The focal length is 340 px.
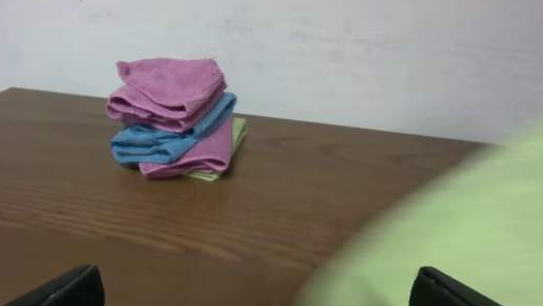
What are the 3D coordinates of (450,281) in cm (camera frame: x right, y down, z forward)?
(4.3, 3.1, 8.3)

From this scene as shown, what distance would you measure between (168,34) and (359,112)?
380 mm

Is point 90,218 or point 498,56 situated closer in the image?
point 90,218

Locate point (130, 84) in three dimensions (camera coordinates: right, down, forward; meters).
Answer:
(-0.171, -0.082, 0.399)

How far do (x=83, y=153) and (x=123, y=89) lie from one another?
0.141 meters

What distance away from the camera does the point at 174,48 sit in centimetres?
62.4

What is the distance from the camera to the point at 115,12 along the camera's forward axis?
60.9cm

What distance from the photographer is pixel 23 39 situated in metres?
0.648

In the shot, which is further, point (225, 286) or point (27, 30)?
point (27, 30)

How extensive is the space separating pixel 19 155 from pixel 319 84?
48.8 cm

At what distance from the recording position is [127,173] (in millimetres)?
429

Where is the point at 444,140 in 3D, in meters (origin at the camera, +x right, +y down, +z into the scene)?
(0.306, -0.022, 0.614)

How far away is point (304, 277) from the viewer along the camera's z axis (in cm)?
30.9

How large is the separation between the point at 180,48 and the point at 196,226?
39.3 cm

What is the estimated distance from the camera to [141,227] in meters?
0.345

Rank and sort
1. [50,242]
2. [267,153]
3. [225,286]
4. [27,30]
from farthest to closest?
[27,30], [267,153], [50,242], [225,286]

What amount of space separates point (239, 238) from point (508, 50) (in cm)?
53.9

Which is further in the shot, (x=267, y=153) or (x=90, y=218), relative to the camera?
(x=267, y=153)

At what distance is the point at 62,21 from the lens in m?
0.624

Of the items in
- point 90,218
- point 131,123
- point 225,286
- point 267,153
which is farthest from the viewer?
point 267,153

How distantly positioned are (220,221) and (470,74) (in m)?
0.501

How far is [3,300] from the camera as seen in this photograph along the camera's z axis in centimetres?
25.5

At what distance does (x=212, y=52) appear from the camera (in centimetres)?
62.0
